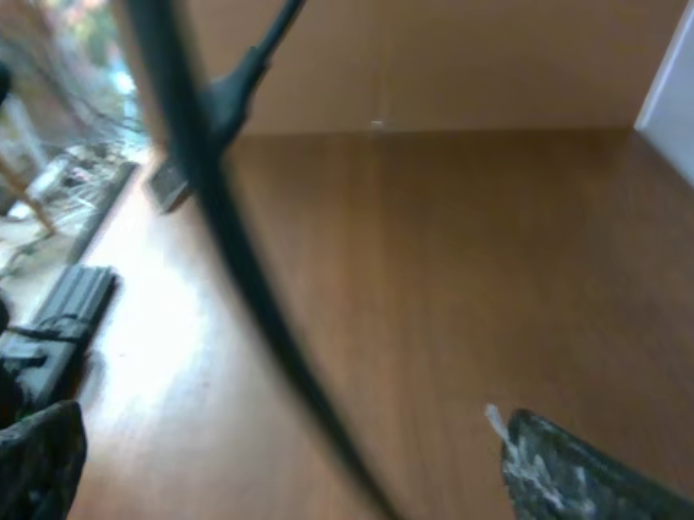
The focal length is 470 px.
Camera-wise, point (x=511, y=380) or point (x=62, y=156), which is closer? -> point (x=511, y=380)
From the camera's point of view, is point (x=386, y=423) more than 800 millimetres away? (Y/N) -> N
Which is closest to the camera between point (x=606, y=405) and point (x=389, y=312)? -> point (x=606, y=405)
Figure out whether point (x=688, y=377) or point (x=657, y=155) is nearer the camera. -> point (x=688, y=377)
